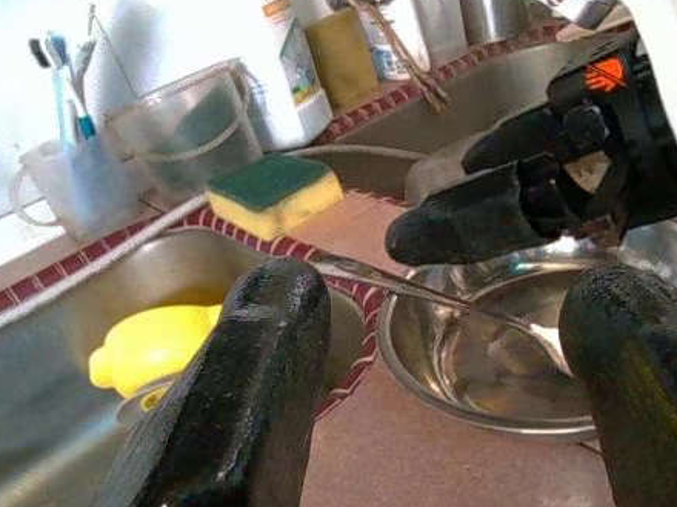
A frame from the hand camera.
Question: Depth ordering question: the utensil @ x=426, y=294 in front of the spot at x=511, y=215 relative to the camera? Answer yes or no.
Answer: no

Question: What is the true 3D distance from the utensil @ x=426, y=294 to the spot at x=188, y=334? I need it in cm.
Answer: Around 26.7 cm.

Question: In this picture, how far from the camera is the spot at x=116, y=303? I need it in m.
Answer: Roughly 0.531 m from the viewpoint.

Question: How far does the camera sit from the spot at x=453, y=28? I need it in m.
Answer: Roughly 0.722 m from the viewpoint.

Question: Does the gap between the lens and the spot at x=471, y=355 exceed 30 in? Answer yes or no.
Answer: no

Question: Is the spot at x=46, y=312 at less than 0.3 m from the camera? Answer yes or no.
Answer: no

